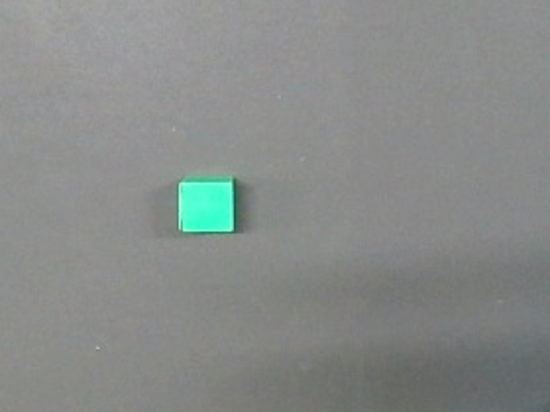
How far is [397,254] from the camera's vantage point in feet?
1.883

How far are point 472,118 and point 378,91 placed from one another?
0.072 m

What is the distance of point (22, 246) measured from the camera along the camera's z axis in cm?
56.5

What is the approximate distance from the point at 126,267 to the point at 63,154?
0.096 meters

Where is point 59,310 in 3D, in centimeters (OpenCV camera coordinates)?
(-16.5, 8.1, 57.4)

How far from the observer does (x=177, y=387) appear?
58.6cm

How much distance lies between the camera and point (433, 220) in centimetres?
57.1

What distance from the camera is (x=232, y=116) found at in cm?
55.5

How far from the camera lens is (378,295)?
57.9cm

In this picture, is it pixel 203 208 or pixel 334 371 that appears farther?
pixel 334 371

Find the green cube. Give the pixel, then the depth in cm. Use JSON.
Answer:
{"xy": [205, 206], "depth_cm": 54.3}

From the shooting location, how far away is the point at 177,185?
562 millimetres

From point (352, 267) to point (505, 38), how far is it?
0.198 m

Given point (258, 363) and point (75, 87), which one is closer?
point (75, 87)

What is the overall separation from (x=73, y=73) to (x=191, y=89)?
8.5cm

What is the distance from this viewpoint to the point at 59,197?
560mm

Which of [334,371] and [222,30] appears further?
[334,371]

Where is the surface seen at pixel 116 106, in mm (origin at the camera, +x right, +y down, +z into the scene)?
(-114, -71, 552)
